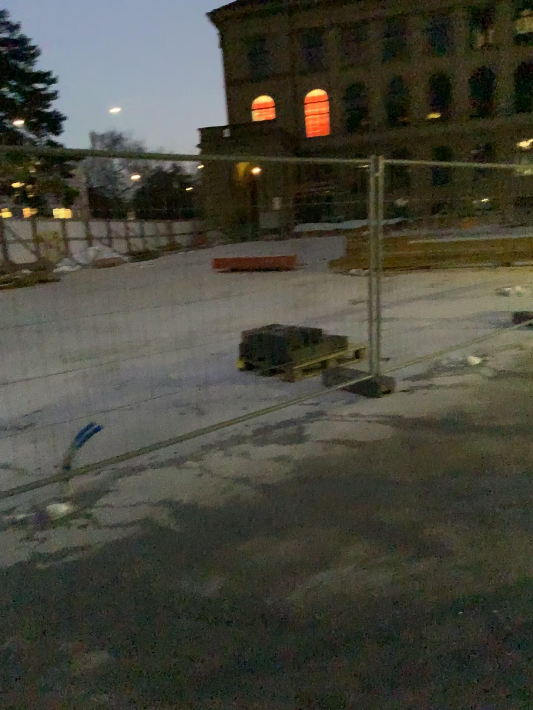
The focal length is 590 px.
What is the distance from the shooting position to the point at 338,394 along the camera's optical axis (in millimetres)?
4746

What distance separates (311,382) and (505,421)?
1436mm

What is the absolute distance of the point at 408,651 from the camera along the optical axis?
6.80 ft

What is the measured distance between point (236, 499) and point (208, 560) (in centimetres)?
59

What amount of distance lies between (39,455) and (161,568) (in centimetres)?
170

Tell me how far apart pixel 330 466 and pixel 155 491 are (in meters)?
1.07

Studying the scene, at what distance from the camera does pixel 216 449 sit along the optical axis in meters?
3.92

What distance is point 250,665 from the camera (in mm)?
2045

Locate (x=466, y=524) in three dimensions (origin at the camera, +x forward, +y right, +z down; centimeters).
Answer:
(289, 99, 87)

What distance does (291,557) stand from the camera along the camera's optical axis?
8.77 ft

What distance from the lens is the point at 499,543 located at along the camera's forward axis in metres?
2.71

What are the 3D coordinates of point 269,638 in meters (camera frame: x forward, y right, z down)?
(2.17, 0.01, 1.08)

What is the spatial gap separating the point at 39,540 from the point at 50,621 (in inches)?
25.7

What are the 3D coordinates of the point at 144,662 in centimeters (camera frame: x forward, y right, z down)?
(208, -43, 112)

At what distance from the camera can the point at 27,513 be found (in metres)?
3.18

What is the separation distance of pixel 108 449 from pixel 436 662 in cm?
257

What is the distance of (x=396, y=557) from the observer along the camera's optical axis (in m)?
2.64

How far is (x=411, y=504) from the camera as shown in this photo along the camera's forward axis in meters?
3.11
